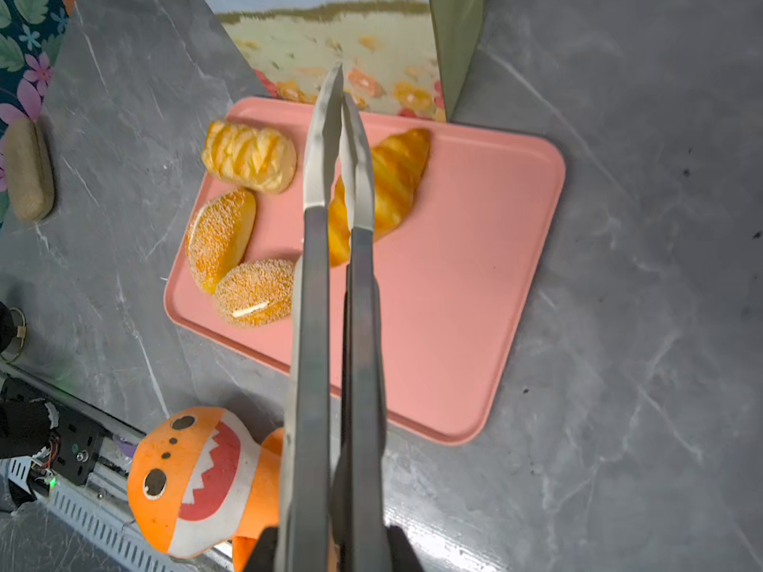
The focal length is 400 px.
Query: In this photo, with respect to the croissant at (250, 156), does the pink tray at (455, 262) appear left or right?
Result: right
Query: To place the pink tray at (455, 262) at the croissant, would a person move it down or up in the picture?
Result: up
